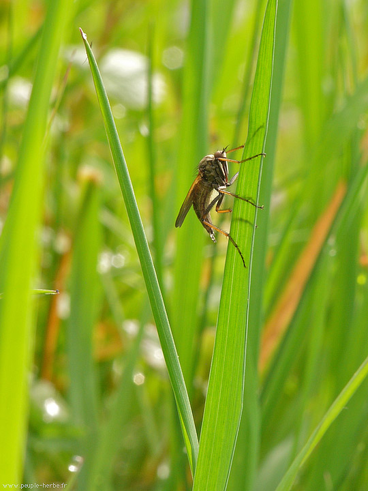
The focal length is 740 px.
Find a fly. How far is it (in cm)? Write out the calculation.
Location: (205, 189)
Edge pixels: (209, 235), (223, 149)
Apparent size = sqrt((223 - 209)^2 + (235 - 149)^2) = 87 px
Real size ≈ 1.5 cm
Distance from the camera = focal length * real size / apparent size = 740 * 1.5 / 87 = 12.8 cm
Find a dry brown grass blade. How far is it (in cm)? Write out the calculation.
Location: (298, 280)
Edge pixels: (260, 372), (343, 182)
Apparent size = sqrt((343 - 260)^2 + (372 - 182)^2) = 207 px
Real size ≈ 3.9 cm
Distance from the camera = focal length * real size / apparent size = 740 * 3.9 / 207 = 13.9 cm
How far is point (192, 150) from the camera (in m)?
0.127
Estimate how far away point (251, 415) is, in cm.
11.0
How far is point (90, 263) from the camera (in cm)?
15.0
